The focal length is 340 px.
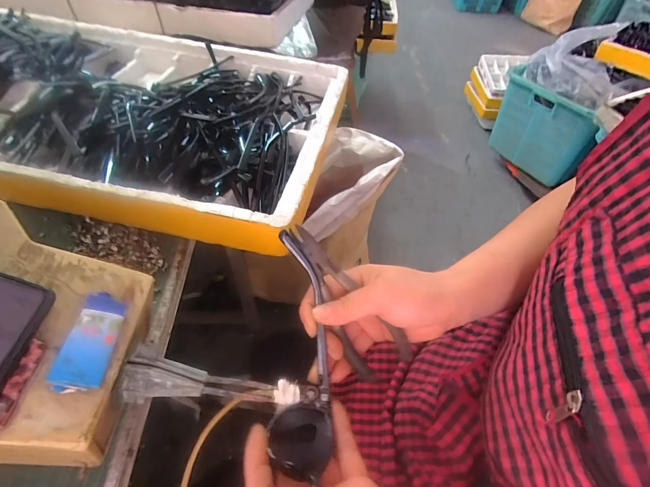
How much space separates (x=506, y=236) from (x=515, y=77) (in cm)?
143.9

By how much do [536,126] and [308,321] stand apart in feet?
4.956

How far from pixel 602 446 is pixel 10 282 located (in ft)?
0.999

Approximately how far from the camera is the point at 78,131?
39.7cm

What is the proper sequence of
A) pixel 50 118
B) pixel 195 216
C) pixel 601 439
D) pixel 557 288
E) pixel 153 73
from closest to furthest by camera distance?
pixel 601 439, pixel 557 288, pixel 195 216, pixel 50 118, pixel 153 73

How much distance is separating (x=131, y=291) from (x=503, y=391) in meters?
0.266

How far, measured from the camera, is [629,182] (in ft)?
0.685

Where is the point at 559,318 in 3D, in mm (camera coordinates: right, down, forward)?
(145, 46, 208)

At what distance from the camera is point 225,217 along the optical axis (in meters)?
0.335

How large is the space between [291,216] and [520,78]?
151.1 cm

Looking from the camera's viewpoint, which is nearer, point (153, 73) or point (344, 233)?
point (153, 73)

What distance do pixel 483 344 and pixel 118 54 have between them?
2.431 ft

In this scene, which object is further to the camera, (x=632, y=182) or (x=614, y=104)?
(x=614, y=104)

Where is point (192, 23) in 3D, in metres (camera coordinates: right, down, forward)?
(-0.286, -0.474, 0.727)

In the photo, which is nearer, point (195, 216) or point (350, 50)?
point (195, 216)

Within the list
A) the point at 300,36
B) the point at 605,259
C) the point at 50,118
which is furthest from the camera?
the point at 300,36

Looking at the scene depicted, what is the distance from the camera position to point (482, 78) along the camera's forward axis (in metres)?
1.992

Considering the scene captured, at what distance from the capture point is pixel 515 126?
1423 mm

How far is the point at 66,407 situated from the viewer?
165mm

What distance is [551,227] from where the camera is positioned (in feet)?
1.025

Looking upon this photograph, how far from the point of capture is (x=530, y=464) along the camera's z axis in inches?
8.61

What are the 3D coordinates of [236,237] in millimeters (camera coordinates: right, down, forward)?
(-93, -6, 352)

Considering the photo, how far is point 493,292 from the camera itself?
287mm
